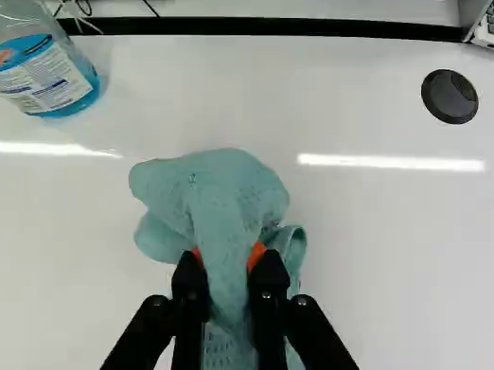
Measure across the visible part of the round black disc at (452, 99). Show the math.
Actual span ≈ 9.0 cm
Opposite edges: (428, 75), (471, 118)
Span in pixels = √((471 - 428)² + (118 - 75)²) = 61 px
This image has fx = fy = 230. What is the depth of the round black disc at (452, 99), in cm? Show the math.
Depth = focal length · actual span / span in pixels = 230 · 9.0 / 61 = 33.9 cm
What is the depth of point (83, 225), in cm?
30.0
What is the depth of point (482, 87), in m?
0.33
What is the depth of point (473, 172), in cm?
31.0
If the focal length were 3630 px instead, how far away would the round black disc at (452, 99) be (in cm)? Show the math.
Depth = focal length · actual span / span in pixels = 3630 · 9.0 / 61 = 535.6 cm
